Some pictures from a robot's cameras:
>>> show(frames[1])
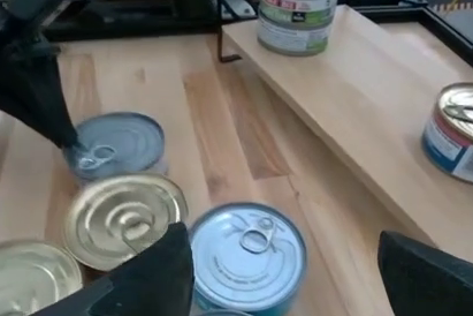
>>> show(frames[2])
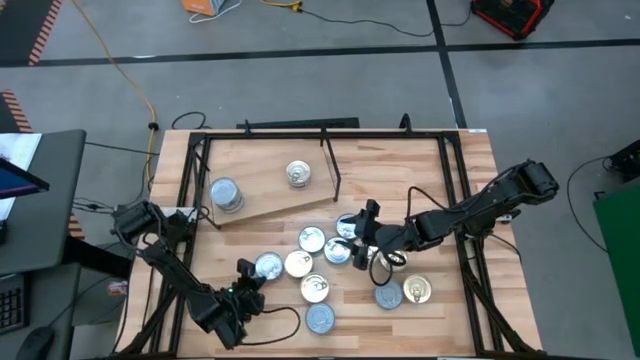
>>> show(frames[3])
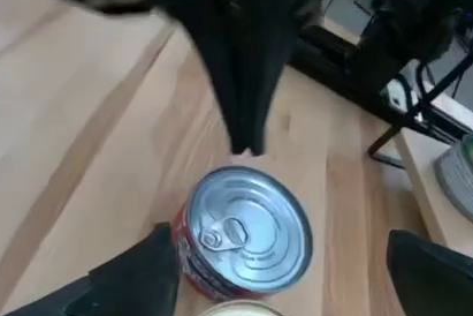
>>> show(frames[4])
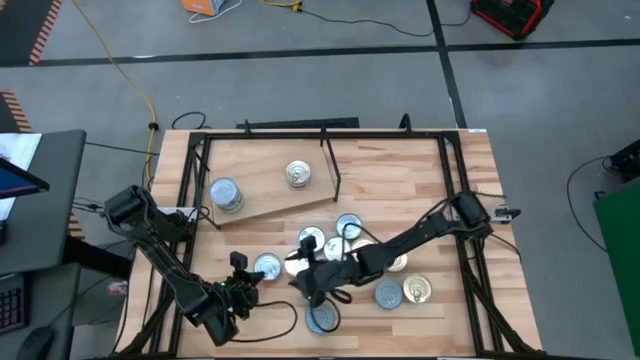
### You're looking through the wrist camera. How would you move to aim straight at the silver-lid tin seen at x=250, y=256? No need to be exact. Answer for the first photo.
The end effector points straight at the silver-lid tin seen at x=250, y=256 after shifting 1 inch to the left and 3 inches down.

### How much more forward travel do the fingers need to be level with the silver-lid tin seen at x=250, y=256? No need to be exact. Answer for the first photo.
Measured along the approach axis, the fingertips are short of the silver-lid tin seen at x=250, y=256 by 5 inches.

